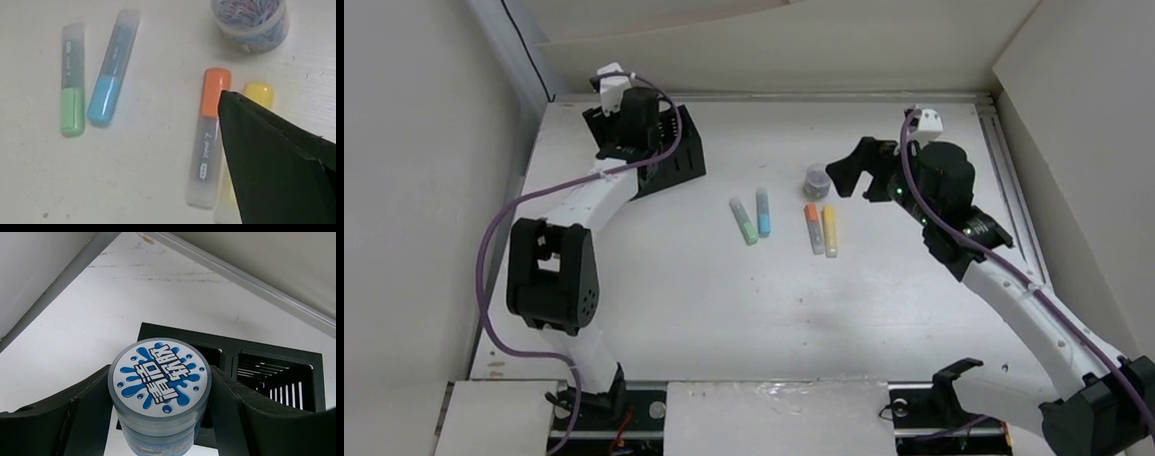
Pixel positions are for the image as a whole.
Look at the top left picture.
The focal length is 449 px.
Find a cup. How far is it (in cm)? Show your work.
Pixel: (250, 9)
Opposite edges: (215, 19), (285, 3)
Apparent size = sqrt((285 - 215)**2 + (19 - 3)**2) = 72 px
Real size ~ 5.5 cm
Depth = focal length * real size / apparent size = 449 * 5.5 / 72 = 34.3 cm
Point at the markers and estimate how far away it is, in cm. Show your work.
Pixel: (114, 67)
Opposite edges: (96, 124), (132, 10)
Apparent size = sqrt((132 - 96)**2 + (124 - 10)**2) = 120 px
Real size ~ 12.3 cm
Depth = focal length * real size / apparent size = 449 * 12.3 / 120 = 46.0 cm
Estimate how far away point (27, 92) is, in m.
0.49
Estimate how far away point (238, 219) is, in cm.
35.0
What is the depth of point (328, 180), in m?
0.08
